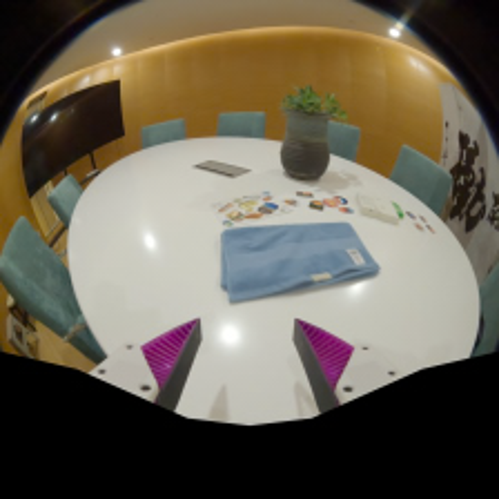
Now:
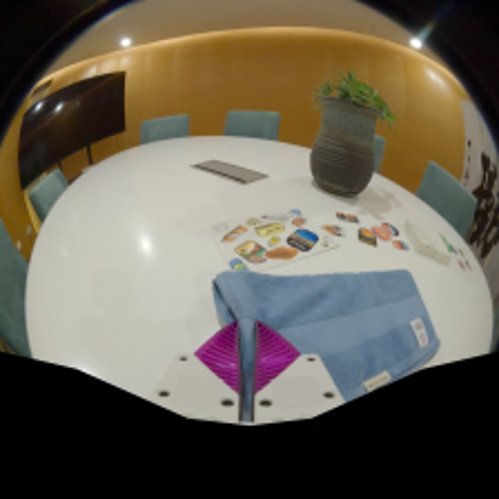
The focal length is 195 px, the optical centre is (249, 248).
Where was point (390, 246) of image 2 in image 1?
[336, 210]
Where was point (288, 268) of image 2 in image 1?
[255, 223]
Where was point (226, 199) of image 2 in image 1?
[220, 188]
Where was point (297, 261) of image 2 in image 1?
[262, 220]
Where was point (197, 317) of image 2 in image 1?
[204, 247]
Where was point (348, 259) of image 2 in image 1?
[297, 217]
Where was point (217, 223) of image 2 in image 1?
[214, 203]
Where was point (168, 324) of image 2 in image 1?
[189, 252]
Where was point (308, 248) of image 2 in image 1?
[270, 212]
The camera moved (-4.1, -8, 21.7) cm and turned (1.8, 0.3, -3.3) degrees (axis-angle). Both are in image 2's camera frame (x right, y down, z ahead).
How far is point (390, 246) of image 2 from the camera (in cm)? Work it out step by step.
In image 1: (336, 210)
Lens distortion: too large to triangulate
Estimated depth ≈ 34.7 cm
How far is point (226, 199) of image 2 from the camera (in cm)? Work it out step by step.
In image 1: (220, 188)
Lens distortion: small
Corrected for the turn = (220, 188) rotated by (-1.8, -0.3, 3.3) degrees = (223, 193)
Shift in y = 193 - 199 = -6 px, too small to triangulate
Estimated depth ≈ 46.6 cm
